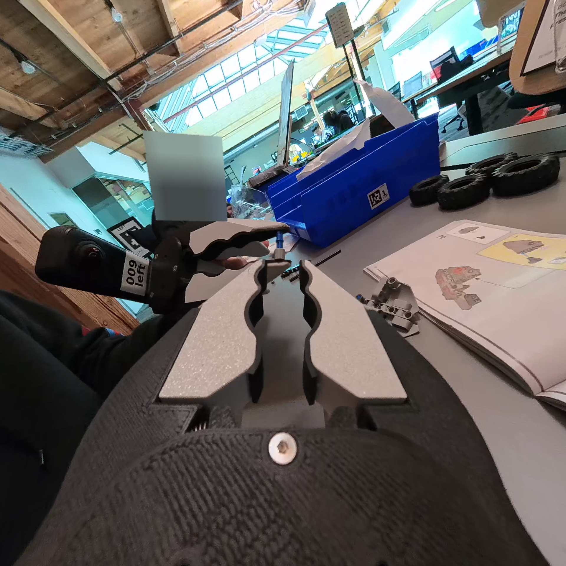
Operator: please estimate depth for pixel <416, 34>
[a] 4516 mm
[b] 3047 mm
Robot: [a] 4516 mm
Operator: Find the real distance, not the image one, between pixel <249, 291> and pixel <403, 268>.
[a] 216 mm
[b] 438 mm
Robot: [a] 216 mm
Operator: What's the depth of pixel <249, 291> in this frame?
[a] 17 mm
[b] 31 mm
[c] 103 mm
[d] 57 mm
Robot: [c] 103 mm
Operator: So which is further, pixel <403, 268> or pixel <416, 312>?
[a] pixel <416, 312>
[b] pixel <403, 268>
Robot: [b] pixel <403, 268>
